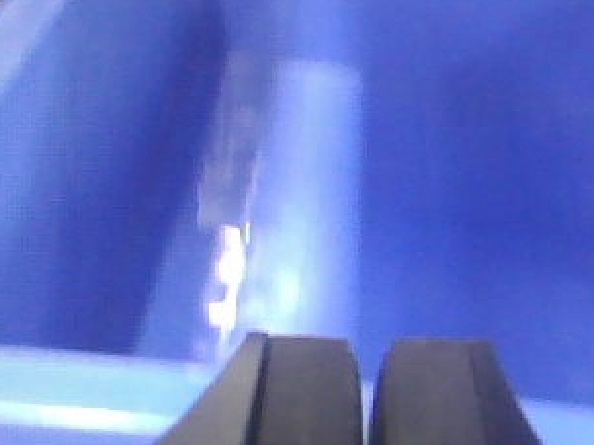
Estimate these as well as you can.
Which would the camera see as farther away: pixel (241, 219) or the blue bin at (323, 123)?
The blue bin at (323, 123)
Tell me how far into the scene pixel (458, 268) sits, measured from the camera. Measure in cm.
Approximately 50.4 cm
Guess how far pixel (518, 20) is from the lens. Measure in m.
Approximately 0.624 m
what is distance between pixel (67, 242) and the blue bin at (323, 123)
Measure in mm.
Approximately 254 mm
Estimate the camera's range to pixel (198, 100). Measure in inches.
Approximately 23.8 in
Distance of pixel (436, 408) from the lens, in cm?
Approximately 10.5 cm
